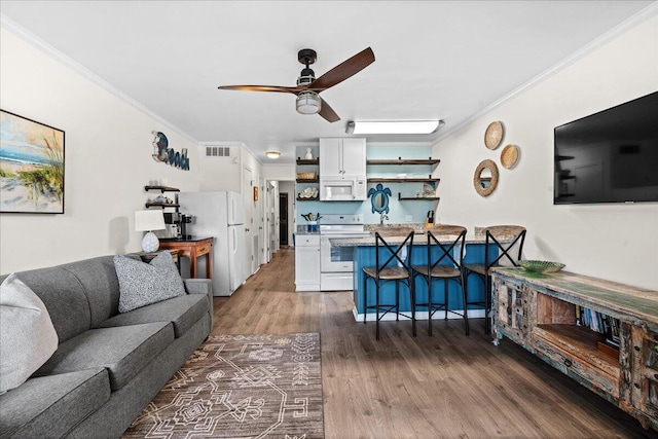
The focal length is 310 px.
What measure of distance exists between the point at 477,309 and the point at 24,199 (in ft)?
14.2

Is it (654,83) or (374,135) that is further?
(374,135)

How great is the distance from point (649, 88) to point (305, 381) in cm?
307

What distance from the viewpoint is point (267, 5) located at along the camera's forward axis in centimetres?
193

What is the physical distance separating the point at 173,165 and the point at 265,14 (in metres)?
3.21

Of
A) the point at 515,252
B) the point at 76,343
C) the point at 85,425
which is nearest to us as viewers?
the point at 85,425

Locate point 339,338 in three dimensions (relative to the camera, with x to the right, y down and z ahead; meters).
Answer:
(0.11, 1.17, 3.06)

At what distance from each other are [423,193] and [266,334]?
3.78 m

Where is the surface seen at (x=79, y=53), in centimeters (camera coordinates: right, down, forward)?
(-200, -133, 250)

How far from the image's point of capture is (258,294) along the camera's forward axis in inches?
189

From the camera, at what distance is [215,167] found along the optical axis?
5.59 meters

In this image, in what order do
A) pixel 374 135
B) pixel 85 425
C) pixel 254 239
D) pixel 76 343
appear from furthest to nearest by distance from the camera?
pixel 254 239, pixel 374 135, pixel 76 343, pixel 85 425

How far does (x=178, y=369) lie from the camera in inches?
95.0

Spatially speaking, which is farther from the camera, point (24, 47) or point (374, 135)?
point (374, 135)

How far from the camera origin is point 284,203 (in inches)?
451

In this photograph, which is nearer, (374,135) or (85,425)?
(85,425)

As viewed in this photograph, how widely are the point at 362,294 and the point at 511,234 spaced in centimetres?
169

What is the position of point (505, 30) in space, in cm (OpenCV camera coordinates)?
(127, -136, 224)

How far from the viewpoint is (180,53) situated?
2.50 meters

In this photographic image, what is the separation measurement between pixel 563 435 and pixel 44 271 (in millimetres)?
3261

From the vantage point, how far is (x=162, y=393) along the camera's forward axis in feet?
7.02

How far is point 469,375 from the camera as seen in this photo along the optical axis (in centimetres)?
234

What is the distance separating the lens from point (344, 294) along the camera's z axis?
15.6 ft
